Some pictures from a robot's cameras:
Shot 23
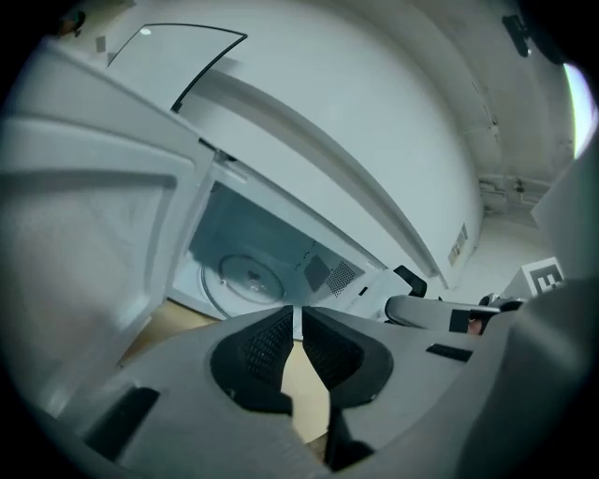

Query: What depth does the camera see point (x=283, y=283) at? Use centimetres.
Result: About 41.1 centimeters.
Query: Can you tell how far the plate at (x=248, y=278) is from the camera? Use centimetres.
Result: About 32.7 centimeters.
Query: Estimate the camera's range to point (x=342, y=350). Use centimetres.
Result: About 6.4 centimeters.
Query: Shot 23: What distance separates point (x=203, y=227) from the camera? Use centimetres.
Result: About 30.3 centimeters.
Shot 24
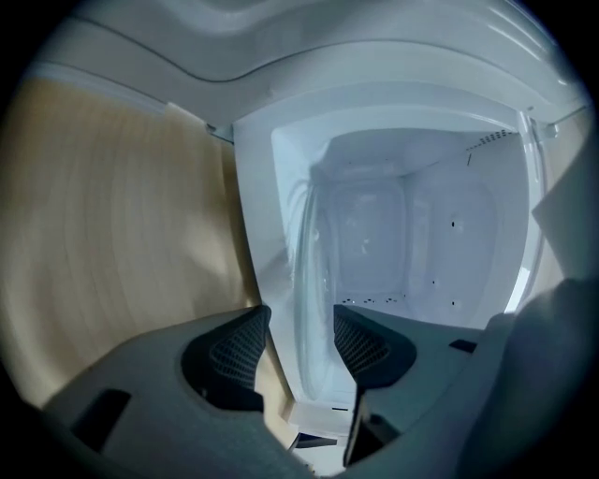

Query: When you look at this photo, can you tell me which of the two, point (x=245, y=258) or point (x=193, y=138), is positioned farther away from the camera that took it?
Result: Point (x=245, y=258).
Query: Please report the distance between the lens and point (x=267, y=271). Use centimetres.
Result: About 9.1 centimeters.
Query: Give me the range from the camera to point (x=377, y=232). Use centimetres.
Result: About 29.2 centimeters.
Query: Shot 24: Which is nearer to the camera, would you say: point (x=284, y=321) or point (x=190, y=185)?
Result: Point (x=190, y=185).
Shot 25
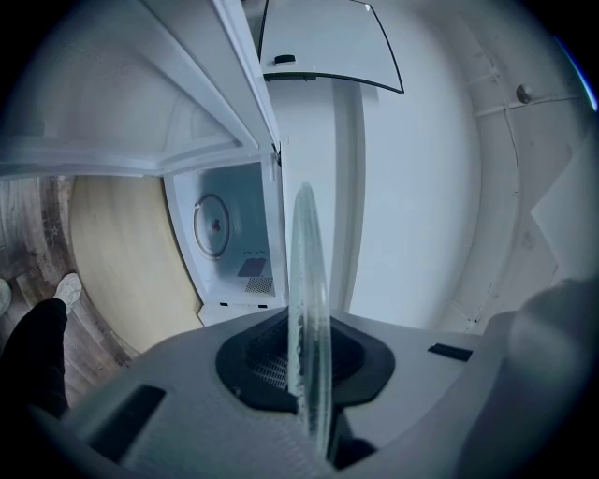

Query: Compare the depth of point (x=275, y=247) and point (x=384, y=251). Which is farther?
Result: Point (x=384, y=251).
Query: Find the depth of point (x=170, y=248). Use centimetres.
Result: About 24.4 centimeters.
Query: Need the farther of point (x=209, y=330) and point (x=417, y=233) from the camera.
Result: Point (x=417, y=233).
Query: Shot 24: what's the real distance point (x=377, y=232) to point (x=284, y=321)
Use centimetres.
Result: About 27.9 centimeters.
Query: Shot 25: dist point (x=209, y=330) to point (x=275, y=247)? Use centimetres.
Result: About 19.6 centimeters.
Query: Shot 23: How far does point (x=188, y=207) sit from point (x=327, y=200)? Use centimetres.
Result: About 16.1 centimeters.
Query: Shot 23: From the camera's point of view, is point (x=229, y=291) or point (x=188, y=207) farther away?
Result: Point (x=229, y=291).
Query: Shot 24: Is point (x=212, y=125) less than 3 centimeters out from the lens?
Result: No.
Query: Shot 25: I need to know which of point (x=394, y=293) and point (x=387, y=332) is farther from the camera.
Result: Point (x=394, y=293).
